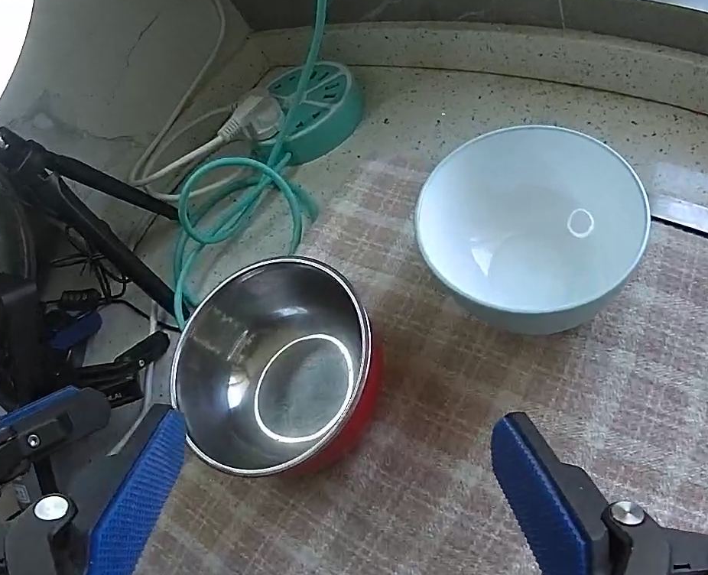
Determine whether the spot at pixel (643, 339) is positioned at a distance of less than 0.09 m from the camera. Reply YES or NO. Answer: NO
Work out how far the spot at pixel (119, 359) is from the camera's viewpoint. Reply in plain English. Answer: The spot at pixel (119, 359) appears at a camera distance of 0.322 m.
